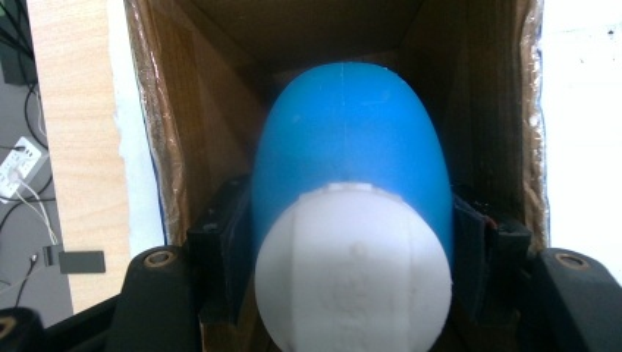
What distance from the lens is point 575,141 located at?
0.226 metres

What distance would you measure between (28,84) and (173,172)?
1.244m

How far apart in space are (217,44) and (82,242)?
0.905ft

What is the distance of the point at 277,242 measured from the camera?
6.4 cm

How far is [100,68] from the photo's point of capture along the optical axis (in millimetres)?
276

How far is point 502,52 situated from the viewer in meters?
0.083

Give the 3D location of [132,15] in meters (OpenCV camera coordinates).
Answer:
(-0.046, -0.042, 0.082)

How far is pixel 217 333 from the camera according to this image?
0.087 m

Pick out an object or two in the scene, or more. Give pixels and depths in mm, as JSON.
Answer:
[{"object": "blue rounded bottle", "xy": [351, 138], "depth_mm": 76}, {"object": "open cardboard box", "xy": [470, 94], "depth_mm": 104}, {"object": "white cap", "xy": [352, 276], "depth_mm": 59}]

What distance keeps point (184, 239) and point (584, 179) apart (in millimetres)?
274

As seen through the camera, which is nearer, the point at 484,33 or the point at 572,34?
the point at 484,33

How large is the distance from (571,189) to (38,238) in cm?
135.6

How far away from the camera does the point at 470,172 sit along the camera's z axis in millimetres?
92

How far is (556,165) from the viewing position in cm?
22.9

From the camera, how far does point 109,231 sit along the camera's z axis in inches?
11.44

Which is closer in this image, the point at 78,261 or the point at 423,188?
the point at 423,188

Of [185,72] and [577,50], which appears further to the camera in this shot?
[577,50]

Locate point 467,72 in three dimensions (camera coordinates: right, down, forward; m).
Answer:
(0.052, -0.034, 0.105)
